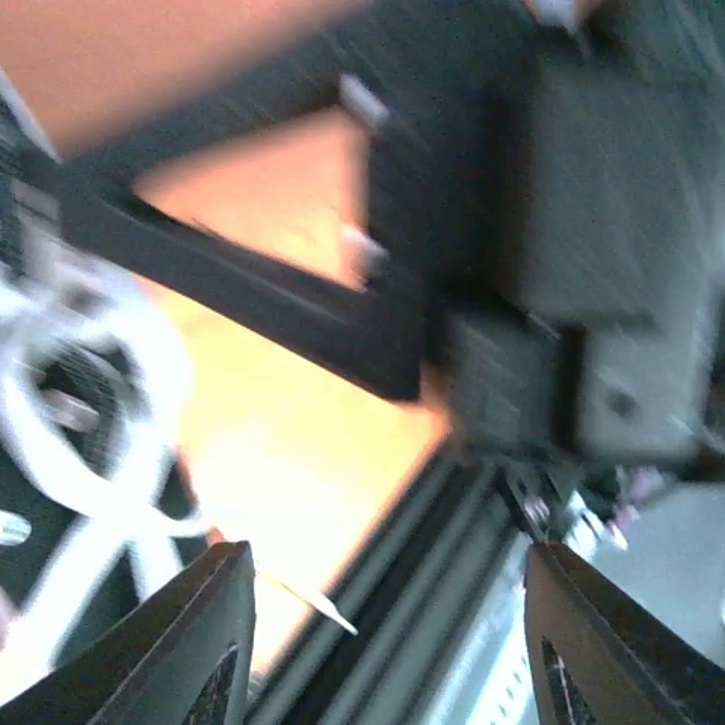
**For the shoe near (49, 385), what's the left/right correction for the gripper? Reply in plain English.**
Approximately 0.092 metres left.

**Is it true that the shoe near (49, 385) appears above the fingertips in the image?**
Yes.

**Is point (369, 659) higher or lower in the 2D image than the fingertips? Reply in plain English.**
In the 2D image, point (369, 659) appears lower than the fingertips.

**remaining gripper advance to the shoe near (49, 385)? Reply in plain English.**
About 0.068 metres, forward only.

